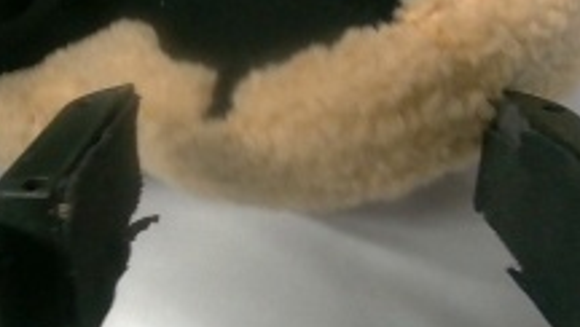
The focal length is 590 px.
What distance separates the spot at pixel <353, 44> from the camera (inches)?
Approx. 4.8 in.

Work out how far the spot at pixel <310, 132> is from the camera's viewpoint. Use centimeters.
Approx. 12.0 cm.

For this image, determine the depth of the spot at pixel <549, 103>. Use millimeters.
Approx. 92 mm.

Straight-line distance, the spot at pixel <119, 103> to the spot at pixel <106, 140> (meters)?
Approx. 0.013 m.

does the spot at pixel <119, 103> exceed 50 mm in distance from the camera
Yep.

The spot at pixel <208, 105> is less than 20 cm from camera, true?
Yep.

